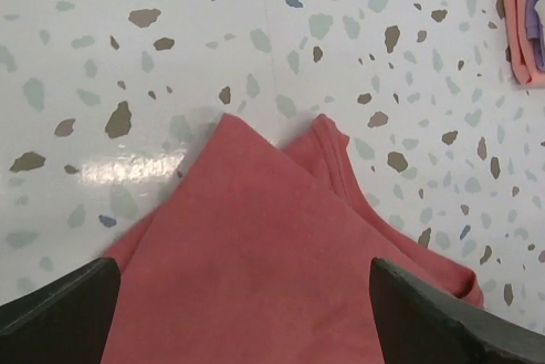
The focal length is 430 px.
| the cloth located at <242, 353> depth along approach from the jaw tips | 2.6 cm |
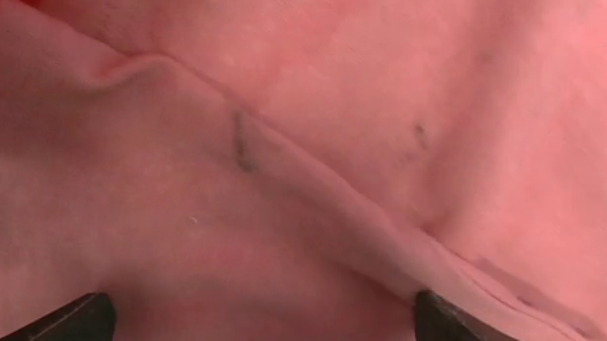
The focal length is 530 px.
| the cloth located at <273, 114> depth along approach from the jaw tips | 3.5 cm |
